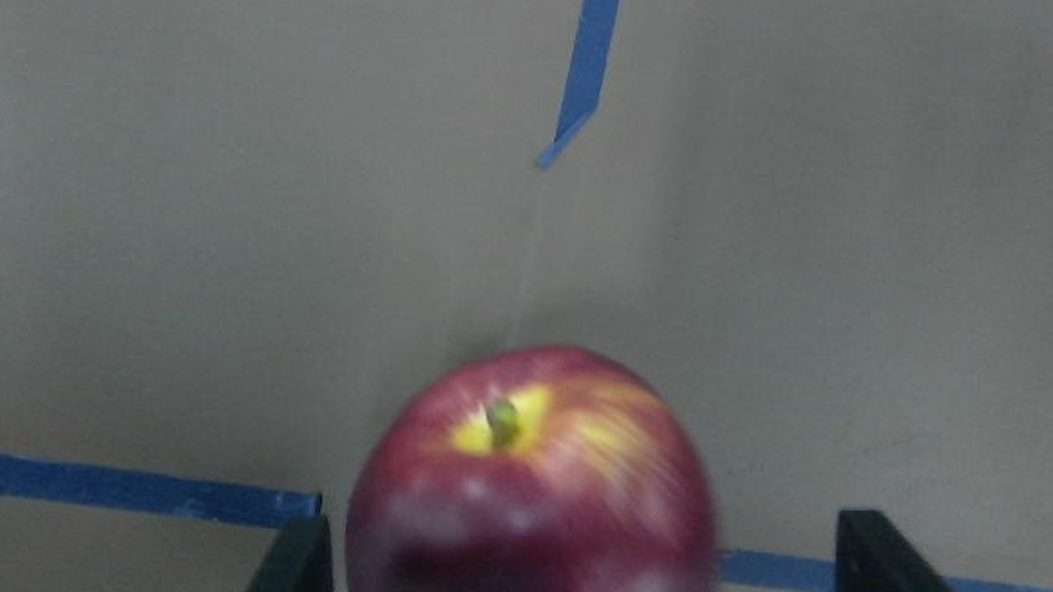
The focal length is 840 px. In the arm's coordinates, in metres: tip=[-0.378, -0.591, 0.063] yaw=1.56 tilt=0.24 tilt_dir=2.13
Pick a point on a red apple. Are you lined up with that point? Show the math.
Red apple: pixel (531, 513)
Where the gripper would land: (537, 481)
Error right in the image ≈ -0.002 m
Error up in the image ≈ -0.007 m
Image right, in the arm's axes = (cos(yaw), sin(yaw)) = (cos(1.56), sin(1.56)) = (0.011, 1.000)
Image up, in the arm's axes = (-sin(yaw), cos(yaw)) = (-1.000, 0.011)
Move = error right × image right + error up × image up = -0.002 × (0.011, 1.000) + (-0.007) × (-1.000, 0.011) = (0.007, -0.002) m
New position = tip + move = (-0.378, -0.591) + (0.007, -0.002) = (-0.371, -0.593) m
Distance to move = √(0.007² + (-0.002)²) = 0.007 m
Lined up (within 0.02 m)? 0.007 < 0.02, so yes
